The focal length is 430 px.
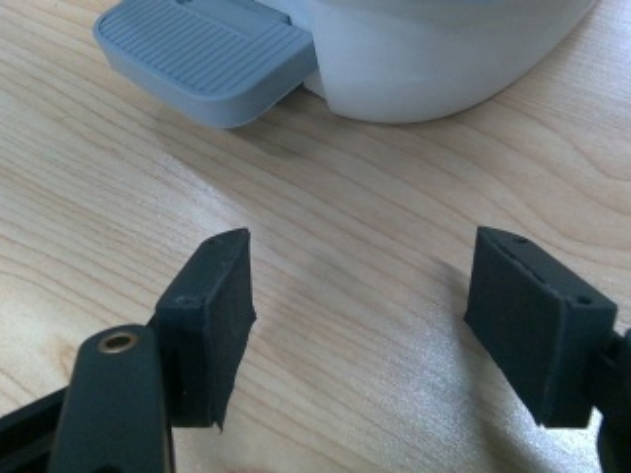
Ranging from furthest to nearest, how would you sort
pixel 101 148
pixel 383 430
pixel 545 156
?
pixel 101 148 > pixel 545 156 > pixel 383 430

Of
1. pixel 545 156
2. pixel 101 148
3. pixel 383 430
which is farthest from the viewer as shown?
pixel 101 148

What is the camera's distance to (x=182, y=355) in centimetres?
6.7

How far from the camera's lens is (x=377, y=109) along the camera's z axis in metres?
0.126

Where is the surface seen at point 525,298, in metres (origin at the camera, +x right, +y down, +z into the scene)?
(0.036, 0.010, 0.071)

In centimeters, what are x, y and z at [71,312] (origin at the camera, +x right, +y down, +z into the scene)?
(-6.8, 2.1, 12.0)

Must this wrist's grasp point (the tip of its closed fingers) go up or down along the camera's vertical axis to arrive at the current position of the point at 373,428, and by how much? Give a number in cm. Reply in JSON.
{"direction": "down", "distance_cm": 3.7}

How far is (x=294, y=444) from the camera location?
97 millimetres

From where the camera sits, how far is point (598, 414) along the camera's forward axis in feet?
0.276

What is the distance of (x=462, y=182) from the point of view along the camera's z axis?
0.124 m

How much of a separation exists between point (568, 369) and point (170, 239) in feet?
0.345

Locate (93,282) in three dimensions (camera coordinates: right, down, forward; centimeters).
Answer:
(-6.4, 1.3, 12.4)

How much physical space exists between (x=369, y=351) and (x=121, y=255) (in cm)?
7.8

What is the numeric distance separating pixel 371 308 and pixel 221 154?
0.071 meters

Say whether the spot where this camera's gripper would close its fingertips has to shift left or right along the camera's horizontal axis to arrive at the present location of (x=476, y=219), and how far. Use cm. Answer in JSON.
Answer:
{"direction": "right", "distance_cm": 3.3}

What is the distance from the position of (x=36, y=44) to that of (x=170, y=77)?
11.4 centimetres

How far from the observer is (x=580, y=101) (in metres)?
0.133

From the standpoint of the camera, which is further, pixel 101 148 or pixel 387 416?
pixel 101 148

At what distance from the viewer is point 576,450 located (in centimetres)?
8.8

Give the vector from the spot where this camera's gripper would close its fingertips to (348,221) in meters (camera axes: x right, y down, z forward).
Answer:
(-0.002, -0.011, 0.011)

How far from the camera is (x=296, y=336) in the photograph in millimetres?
109

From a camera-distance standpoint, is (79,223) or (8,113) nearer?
(79,223)

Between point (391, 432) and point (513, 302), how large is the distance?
0.042 metres

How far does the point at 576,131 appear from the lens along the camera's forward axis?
0.418 feet

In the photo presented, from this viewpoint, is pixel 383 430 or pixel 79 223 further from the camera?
pixel 79 223

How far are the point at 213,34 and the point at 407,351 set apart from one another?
10.3cm

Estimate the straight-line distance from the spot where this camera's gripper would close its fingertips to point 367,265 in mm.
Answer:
5
